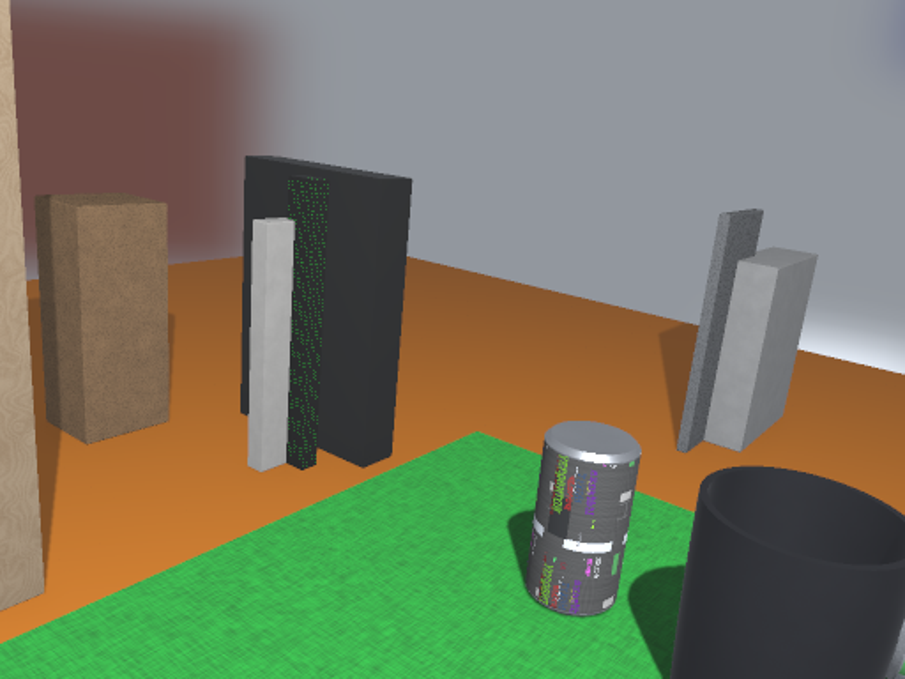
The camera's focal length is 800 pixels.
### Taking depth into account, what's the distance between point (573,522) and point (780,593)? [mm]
Approximately 152 millimeters.

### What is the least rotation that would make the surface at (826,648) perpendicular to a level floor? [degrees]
Approximately 1°.

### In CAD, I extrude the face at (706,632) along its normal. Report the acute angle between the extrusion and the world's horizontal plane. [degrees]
Approximately 2°.

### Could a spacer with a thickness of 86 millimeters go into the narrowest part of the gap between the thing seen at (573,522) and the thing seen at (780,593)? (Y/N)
N.

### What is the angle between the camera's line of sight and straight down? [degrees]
Approximately 74°.

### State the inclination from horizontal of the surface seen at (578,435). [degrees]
Approximately 0°.

